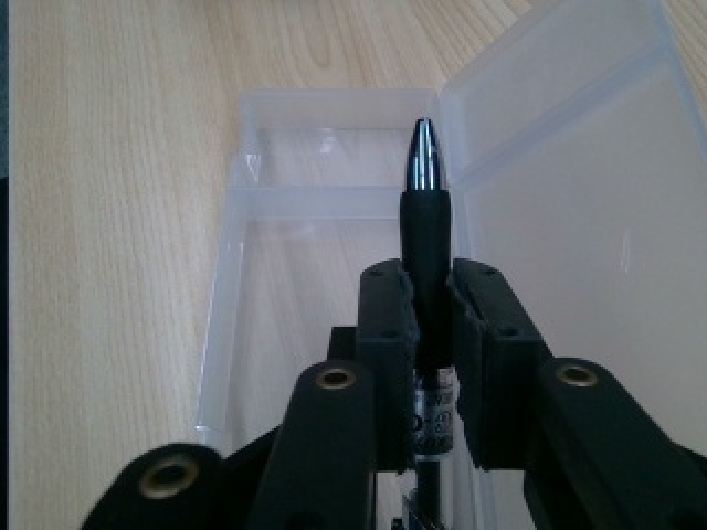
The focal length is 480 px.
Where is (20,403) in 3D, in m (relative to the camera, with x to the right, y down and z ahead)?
(-0.100, 0.042, 0.151)

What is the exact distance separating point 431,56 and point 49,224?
0.534ft

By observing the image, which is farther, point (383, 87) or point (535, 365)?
point (383, 87)

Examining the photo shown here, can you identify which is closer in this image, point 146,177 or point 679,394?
point 679,394

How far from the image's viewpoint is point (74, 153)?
18.8 centimetres

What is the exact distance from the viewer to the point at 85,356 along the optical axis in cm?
15.6

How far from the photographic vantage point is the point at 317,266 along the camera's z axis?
0.546 ft

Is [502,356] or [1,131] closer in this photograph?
[502,356]

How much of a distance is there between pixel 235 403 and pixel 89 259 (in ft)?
0.24

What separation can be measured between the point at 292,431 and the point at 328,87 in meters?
0.17

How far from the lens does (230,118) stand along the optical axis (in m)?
0.19

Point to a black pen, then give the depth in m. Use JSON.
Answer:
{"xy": [427, 221], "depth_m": 0.097}

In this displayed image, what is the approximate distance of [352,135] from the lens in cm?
18.8

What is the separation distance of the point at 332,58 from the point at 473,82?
0.06m

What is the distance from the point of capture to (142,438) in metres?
0.15

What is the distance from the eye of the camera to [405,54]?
20.6cm

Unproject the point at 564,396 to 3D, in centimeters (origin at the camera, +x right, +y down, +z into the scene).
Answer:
(2.9, 1.8, 6.5)

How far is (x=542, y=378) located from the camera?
0.07m
